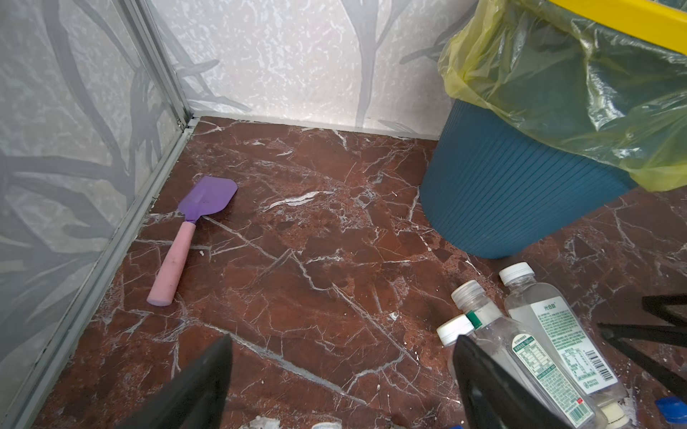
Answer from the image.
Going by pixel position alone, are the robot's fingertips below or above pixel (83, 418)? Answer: Above.
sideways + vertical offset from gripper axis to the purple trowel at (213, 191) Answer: Left by 20.1 centimeters, then down by 5.5 centimeters.
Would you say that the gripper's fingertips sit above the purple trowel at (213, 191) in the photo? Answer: No.
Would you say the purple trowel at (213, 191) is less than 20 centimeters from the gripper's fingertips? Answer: No.
